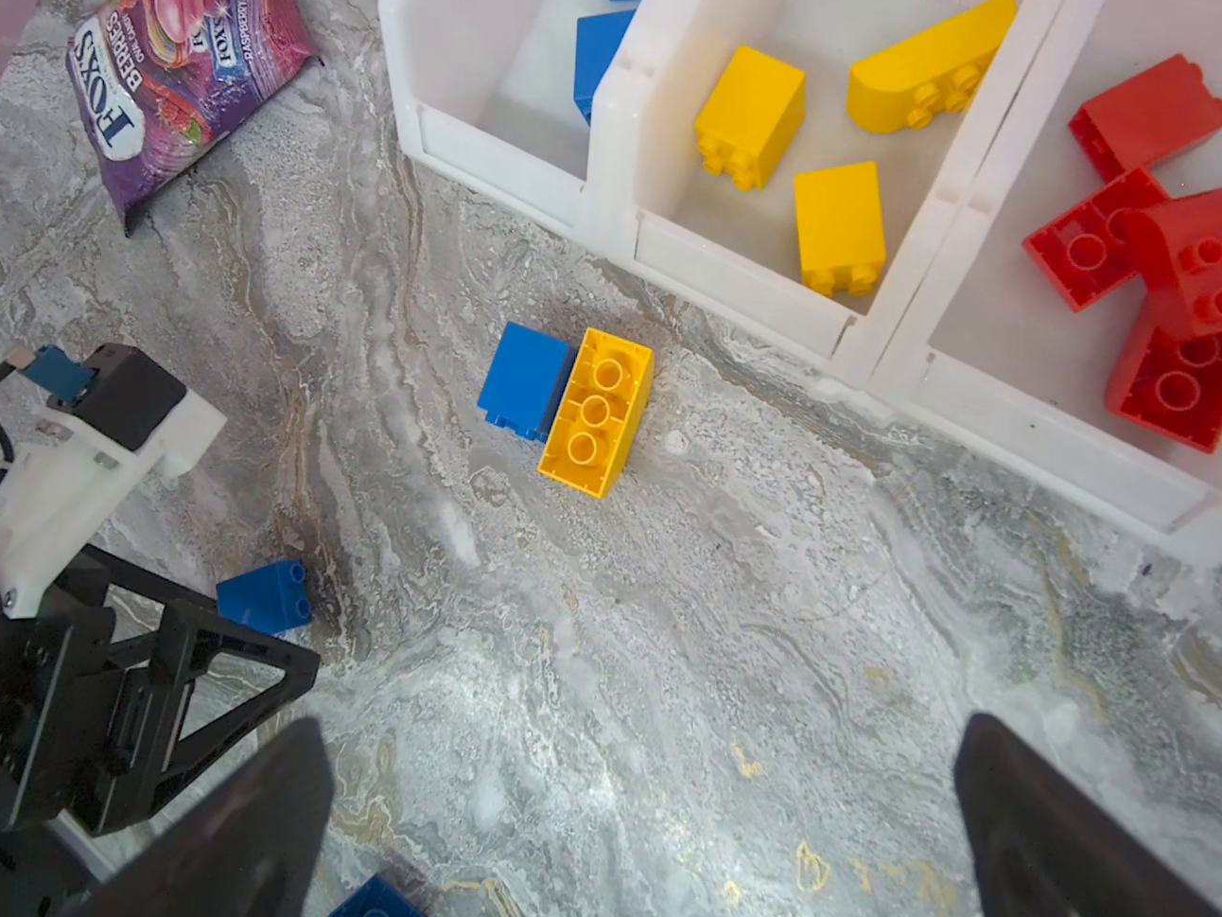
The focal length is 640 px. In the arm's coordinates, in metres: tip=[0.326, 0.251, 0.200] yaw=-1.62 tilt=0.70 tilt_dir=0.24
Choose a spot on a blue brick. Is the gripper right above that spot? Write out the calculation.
Blue brick: at (524, 380)
Where the gripper would land: (737, 614)
Gap right in the picture ≈ -0.088 m
Gap up in the picture ≈ 0.092 m
Picture right, in the arm's axes = (cos(yaw), sin(yaw)) = (cos(-1.62), sin(-1.62)) = (-0.049, -0.999)
Picture up, in the arm's axes = (-sin(yaw), cos(yaw)) = (0.999, -0.049)
Move = gap right × picture right + gap up × picture up = -0.088 × (-0.049, -0.999) + 0.092 × (0.999, -0.049) = (0.096, 0.083) m
New position = tip + move = (0.326, 0.251) + (0.096, 0.083) = (0.422, 0.334) m
Length of the move = √(0.096² + 0.083²) = 0.127 m
Lined up (within 0.02 m)? 0.127 ≥ 0.02, so no
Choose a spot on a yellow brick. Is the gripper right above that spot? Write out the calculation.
Yellow brick: at (597, 414)
Where the gripper would land: (737, 614)
Gap right in the picture ≈ -0.059 m
Gap up in the picture ≈ 0.080 m
Picture right, in the arm's axes = (cos(yaw), sin(yaw)) = (cos(-1.62), sin(-1.62)) = (-0.049, -0.999)
Picture up, in the arm's axes = (-sin(yaw), cos(yaw)) = (0.999, -0.049)
Move = gap right × picture right + gap up × picture up = -0.059 × (-0.049, -0.999) + 0.080 × (0.999, -0.049) = (0.083, 0.055) m
New position = tip + move = (0.326, 0.251) + (0.083, 0.055) = (0.409, 0.306) m
Length of the move = √(0.083² + 0.055²) = 0.100 m
Lined up (within 0.02 m)? 0.100 ≥ 0.02, so no
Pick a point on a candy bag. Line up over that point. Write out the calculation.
Candy bag: at (190, 51)
Where the gripper would land: (737, 614)
Gap right in the picture ≈ -0.294 m
Gap up in the picture ≈ 0.276 m
Picture right, in the arm's axes = (cos(yaw), sin(yaw)) = (cos(-1.62), sin(-1.62)) = (-0.049, -0.999)
Picture up, in the arm's axes = (-sin(yaw), cos(yaw)) = (0.999, -0.049)
Move = gap right × picture right + gap up × picture up = -0.294 × (-0.049, -0.999) + 0.276 × (0.999, -0.049) = (0.290, 0.280) m
New position = tip + move = (0.326, 0.251) + (0.290, 0.280) = (0.616, 0.531) m
Length of the move = √(0.290² + 0.280²) = 0.403 m
Lined up before the move (within 0.02 m)? 0.403 ≥ 0.02, so no
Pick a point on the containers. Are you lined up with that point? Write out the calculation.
Containers: at (614, 130)
Where the gripper would land: (737, 614)
Gap right in the picture ≈ -0.035 m
Gap up in the picture ≈ 0.169 m
Picture right, in the arm's axes = (cos(yaw), sin(yaw)) = (cos(-1.62), sin(-1.62)) = (-0.049, -0.999)
Picture up, in the arm's axes = (-sin(yaw), cos(yaw)) = (0.999, -0.049)
Move = gap right × picture right + gap up × picture up = -0.035 × (-0.049, -0.999) + 0.169 × (0.999, -0.049) = (0.171, 0.027) m
New position = tip + move = (0.326, 0.251) + (0.171, 0.027) = (0.497, 0.278) m
Length of the move = √(0.171² + 0.027²) = 0.173 m
Lined up (within 0.02 m)? 0.173 ≥ 0.02, so no
